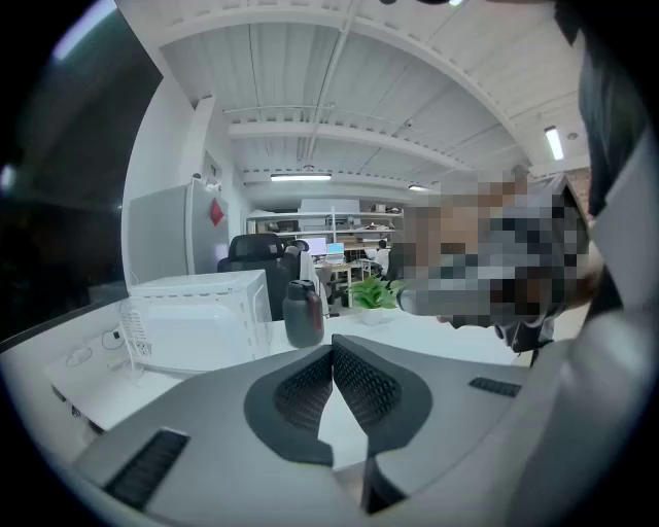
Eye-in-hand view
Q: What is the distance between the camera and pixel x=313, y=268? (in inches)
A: 65.3 inches.
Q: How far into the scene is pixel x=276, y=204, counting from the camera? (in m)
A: 4.095 metres.
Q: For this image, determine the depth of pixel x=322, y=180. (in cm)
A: 380.6 centimetres.
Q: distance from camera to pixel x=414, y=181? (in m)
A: 3.941 metres.
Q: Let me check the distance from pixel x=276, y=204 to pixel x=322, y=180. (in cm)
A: 145.1 centimetres.
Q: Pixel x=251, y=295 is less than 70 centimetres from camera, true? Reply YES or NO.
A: YES.
